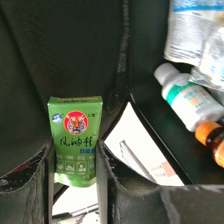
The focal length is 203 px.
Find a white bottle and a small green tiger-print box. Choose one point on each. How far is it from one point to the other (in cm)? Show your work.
White bottle: at (188, 98), depth ~ 23.6 cm
Small green tiger-print box: at (75, 137), depth ~ 13.1 cm
Offset across the image ~ 13.4 cm
Depth offset = 23.6 - 13.1 = 10.5 cm
Straight-line distance = sqrt(offset across the image**2 + depth offset**2) = sqrt(13.4**2 + 10.5**2) = 17.0 cm
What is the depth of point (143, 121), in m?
0.290
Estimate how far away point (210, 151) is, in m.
0.226
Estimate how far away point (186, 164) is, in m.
0.232
